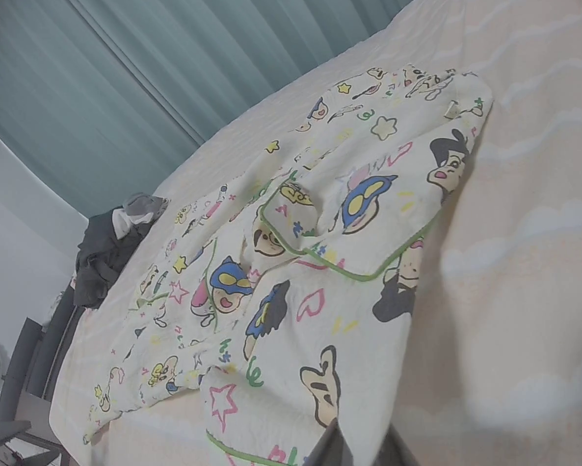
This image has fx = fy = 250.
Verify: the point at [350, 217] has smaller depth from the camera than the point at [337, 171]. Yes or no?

Yes.

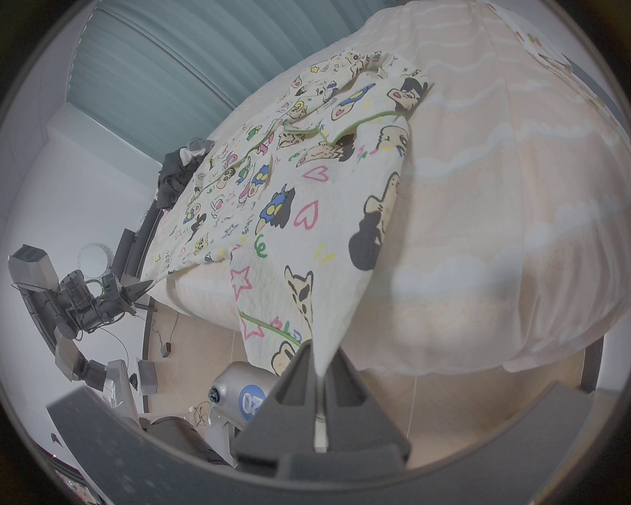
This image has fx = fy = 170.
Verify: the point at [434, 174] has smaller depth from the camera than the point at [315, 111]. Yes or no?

Yes.

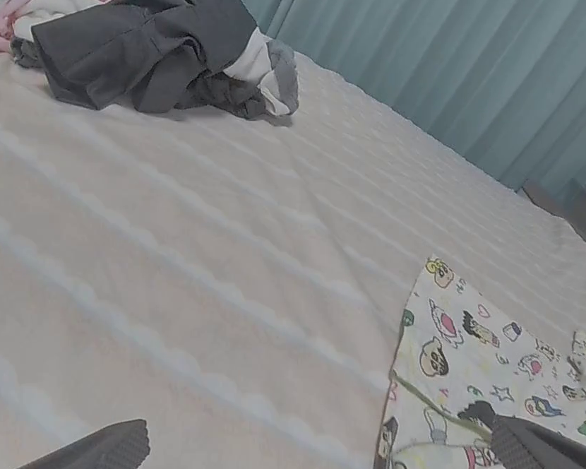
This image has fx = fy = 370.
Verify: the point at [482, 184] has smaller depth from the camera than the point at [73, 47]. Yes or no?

No.

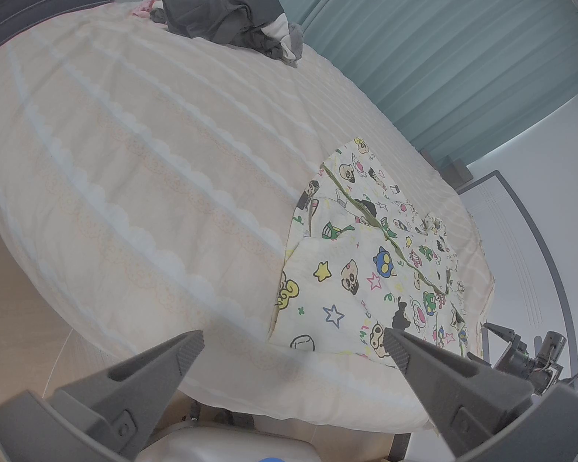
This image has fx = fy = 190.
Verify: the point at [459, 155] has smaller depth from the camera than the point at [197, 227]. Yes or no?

No.

